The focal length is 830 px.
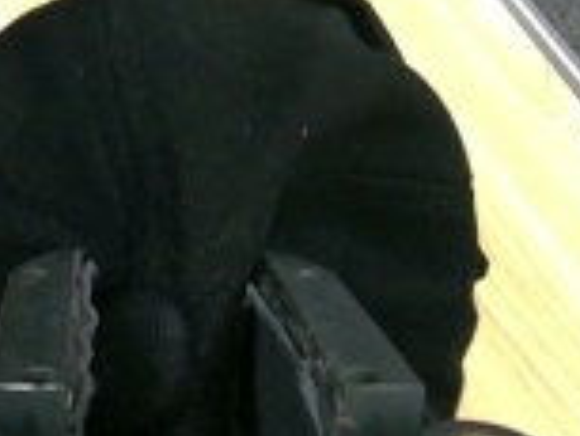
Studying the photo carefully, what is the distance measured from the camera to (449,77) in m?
0.489

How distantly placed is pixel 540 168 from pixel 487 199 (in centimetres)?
3.8

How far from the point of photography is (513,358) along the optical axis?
0.440 meters

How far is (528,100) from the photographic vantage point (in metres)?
0.499

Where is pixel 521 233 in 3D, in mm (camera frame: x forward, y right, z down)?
(467, 116, 9)

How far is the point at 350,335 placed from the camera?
86 mm

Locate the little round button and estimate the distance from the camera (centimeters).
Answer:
[157, 354], 9.4 centimeters

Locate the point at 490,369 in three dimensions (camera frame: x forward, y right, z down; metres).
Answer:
(0.433, 0.095, 0.075)

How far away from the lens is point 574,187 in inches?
19.19

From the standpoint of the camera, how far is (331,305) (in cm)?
9.2

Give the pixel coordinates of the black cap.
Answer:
(130,191)

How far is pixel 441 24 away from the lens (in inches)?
19.74

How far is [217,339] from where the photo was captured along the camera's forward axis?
0.100m
